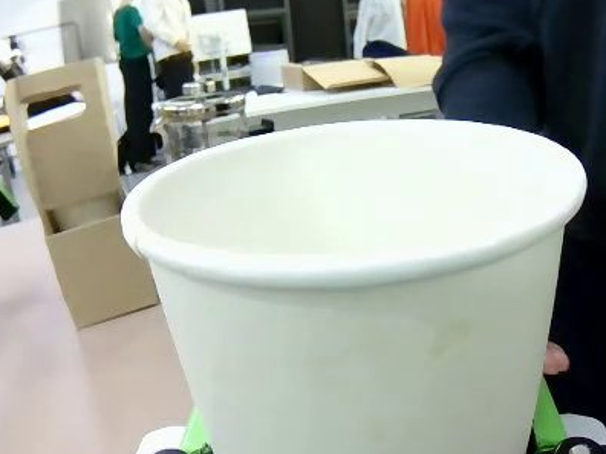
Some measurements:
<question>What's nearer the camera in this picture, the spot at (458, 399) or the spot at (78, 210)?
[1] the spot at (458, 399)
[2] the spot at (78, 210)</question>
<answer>1</answer>
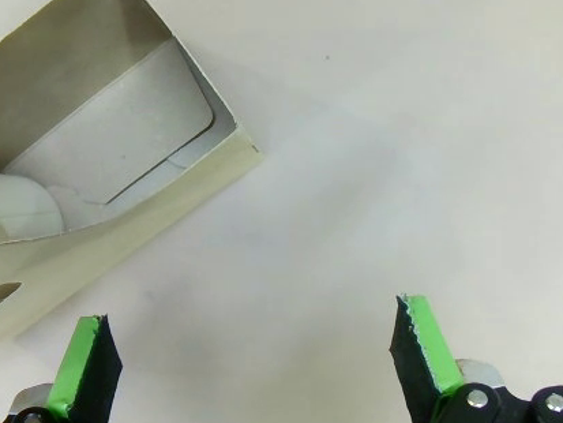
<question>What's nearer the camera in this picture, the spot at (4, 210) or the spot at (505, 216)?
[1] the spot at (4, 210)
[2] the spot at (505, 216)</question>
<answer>1</answer>
